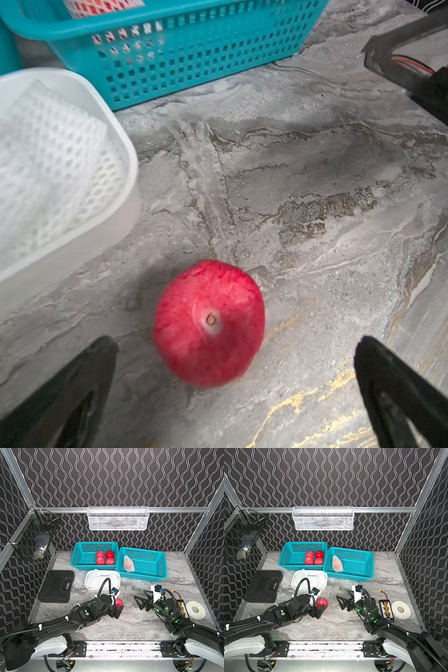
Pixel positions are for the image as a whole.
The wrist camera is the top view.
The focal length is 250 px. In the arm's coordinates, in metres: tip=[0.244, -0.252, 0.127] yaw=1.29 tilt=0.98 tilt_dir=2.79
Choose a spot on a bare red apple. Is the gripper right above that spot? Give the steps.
Bare red apple: at (209, 322)
Spot straight below the gripper: (228, 356)
Offset right in the image: about -0.012 m
Offset up in the image: about 0.016 m
Image right, in the arm's axes = (cos(yaw), sin(yaw)) = (cos(1.29), sin(1.29)) = (0.277, 0.961)
Image up, in the arm's axes = (-sin(yaw), cos(yaw)) = (-0.961, 0.277)
Move = offset right * image right + offset up * image up = -0.012 * (0.277, 0.961) + 0.016 * (-0.961, 0.277) = (-0.019, -0.007) m
Goal = tip + move = (0.244, -0.252) + (-0.019, -0.007) = (0.225, -0.259) m
Distance to move = sqrt((-0.019)^2 + (-0.007)^2) = 0.02025 m
Lined up (within 0.02 m)? 0.02025 >= 0.02, so no
